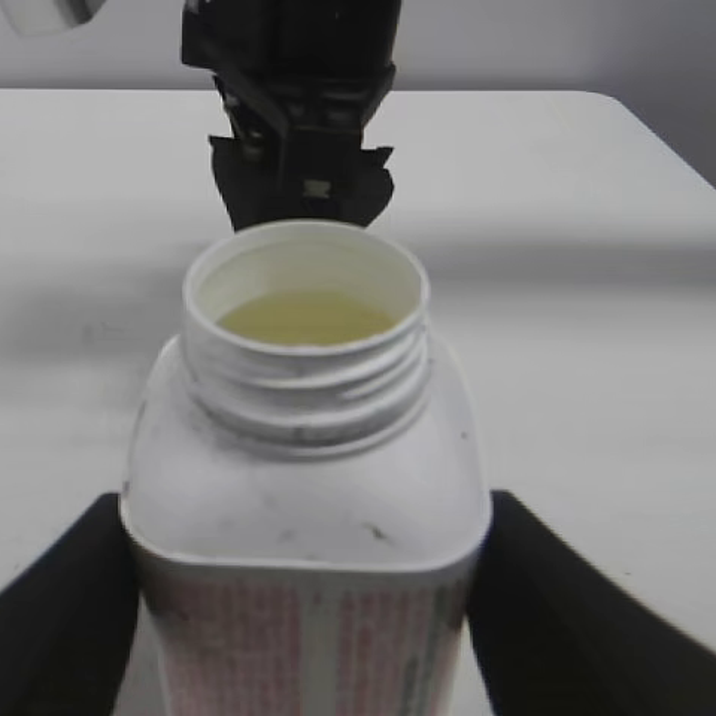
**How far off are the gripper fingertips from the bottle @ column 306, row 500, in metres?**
From the end effector fingertips to the bottle @ column 306, row 500 it is 0.026 m.

